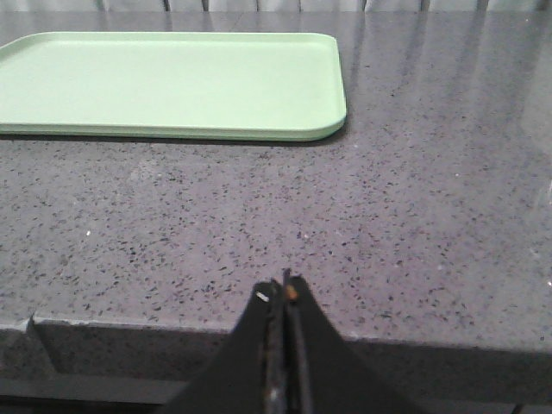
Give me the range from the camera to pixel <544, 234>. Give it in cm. 21.8 cm
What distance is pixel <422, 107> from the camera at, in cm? 35.5 cm
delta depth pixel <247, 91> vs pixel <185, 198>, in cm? 13.5 cm
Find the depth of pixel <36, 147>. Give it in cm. 30.6 cm
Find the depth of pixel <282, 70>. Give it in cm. 43.4 cm
